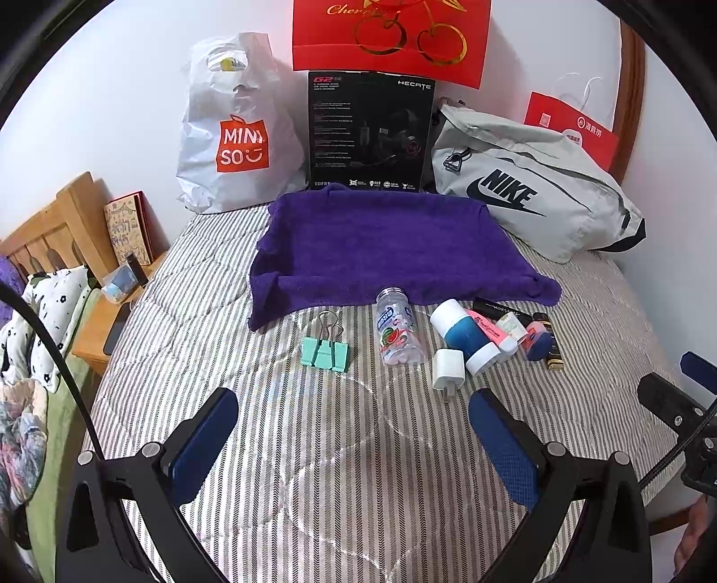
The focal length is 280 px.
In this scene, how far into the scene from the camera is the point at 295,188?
0.47 metres

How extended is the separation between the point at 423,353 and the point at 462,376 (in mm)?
42

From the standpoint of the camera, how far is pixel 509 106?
39.6 cm

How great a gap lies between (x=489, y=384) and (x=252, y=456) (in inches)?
8.86

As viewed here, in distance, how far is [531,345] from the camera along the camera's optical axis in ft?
0.81

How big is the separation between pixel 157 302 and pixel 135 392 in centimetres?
13.3

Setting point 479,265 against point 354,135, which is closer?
point 479,265

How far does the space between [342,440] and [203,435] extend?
0.492 feet

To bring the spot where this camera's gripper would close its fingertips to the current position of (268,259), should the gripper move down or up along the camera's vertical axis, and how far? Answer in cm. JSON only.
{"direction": "up", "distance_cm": 9.2}

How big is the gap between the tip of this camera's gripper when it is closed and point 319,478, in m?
0.11

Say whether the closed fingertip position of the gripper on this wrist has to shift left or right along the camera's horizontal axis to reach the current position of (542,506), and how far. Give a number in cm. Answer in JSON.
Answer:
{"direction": "right", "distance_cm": 4.7}

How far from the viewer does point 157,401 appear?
212 mm

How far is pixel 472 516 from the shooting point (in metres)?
0.16

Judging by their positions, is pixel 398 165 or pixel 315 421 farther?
pixel 398 165

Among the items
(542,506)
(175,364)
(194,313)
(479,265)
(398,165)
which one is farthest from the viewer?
(398,165)

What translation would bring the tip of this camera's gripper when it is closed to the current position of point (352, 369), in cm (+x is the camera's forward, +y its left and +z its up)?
(12.1, 0.2, -1.9)

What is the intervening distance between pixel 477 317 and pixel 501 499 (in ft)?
0.60

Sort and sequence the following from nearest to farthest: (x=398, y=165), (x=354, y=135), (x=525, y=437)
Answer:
(x=525, y=437), (x=354, y=135), (x=398, y=165)

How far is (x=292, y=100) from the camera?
1.212 feet

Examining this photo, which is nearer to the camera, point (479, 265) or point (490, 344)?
point (490, 344)

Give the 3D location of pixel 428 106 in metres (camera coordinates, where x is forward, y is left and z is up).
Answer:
(0.357, -0.125, 0.347)

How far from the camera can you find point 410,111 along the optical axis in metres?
0.37

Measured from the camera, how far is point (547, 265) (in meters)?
0.38

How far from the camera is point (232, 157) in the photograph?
0.35 metres

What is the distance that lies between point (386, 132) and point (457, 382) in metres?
0.41

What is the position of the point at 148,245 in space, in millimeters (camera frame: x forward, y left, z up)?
(601, 583, 185)

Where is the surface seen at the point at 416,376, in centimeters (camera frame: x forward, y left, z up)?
(24.7, -5.7, -6.0)
